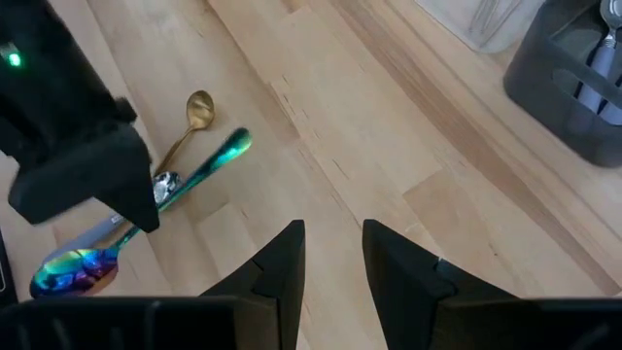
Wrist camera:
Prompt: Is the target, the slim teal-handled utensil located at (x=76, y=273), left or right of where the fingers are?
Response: Left, judging by the image.

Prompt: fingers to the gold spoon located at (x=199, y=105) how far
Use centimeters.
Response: About 26.8 cm.

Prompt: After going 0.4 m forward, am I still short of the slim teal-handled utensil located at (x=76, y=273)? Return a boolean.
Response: false

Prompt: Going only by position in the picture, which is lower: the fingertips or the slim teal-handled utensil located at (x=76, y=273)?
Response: In the picture, the slim teal-handled utensil located at (x=76, y=273) appears lower than the fingertips.

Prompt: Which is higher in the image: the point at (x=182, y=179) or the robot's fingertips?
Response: The point at (x=182, y=179) is higher in the image.

